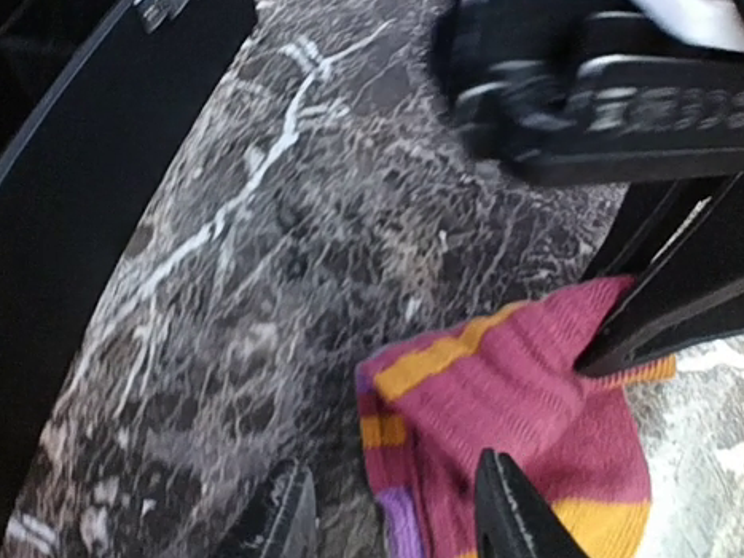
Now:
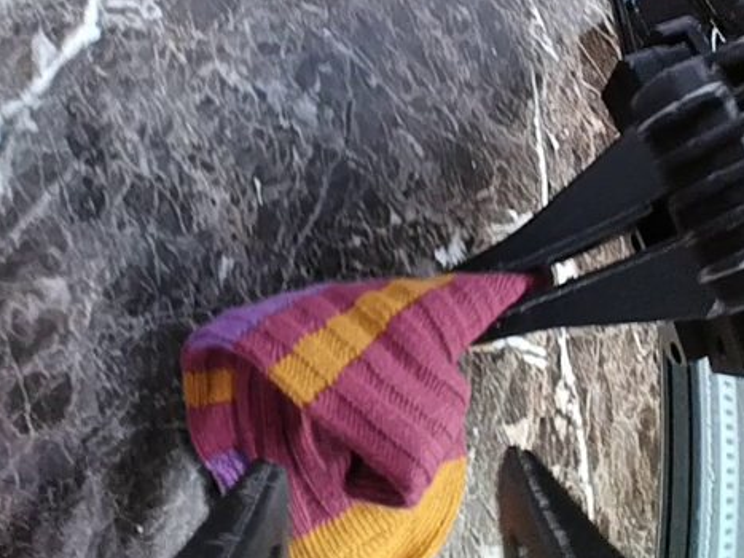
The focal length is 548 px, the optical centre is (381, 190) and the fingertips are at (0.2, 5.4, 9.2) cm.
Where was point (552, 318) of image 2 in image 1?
[649, 311]
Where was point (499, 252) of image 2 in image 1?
[599, 260]
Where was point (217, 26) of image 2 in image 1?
[398, 109]
